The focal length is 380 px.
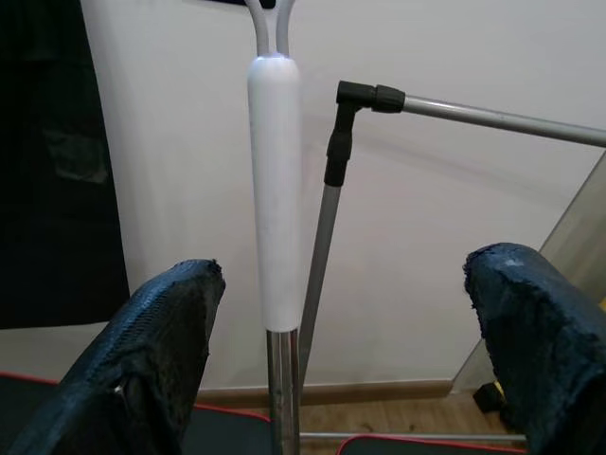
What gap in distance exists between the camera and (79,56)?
0.39m

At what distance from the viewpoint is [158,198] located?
53.5cm

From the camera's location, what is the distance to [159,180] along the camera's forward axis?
51.9 centimetres

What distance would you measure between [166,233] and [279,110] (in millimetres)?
466

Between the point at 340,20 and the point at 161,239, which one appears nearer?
the point at 340,20

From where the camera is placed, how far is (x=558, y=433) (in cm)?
6.5

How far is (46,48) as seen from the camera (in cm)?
38.4

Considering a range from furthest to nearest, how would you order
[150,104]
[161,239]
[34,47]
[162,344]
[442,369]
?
[442,369] > [161,239] > [150,104] > [34,47] > [162,344]

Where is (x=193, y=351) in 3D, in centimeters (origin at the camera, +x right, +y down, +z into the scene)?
(-2.4, 2.8, 8.3)

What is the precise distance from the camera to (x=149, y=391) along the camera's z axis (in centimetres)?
6.4

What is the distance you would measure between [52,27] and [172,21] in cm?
11.4

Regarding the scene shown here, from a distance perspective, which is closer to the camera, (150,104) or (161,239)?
(150,104)

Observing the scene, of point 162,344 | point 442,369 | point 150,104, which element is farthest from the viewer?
point 442,369

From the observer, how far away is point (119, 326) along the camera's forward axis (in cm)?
6.7

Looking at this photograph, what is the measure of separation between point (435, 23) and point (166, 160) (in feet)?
1.21

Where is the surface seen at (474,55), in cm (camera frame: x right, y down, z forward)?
(21.1, -20.4, 47.1)

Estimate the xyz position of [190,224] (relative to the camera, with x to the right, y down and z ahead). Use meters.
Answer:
(-0.165, 0.003, 0.565)

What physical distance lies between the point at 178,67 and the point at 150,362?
0.44 m

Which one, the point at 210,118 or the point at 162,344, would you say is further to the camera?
the point at 210,118

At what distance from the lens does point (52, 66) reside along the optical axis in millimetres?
393

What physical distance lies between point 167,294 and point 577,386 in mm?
74

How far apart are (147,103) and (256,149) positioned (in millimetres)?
362

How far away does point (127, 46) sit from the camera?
1.382 feet
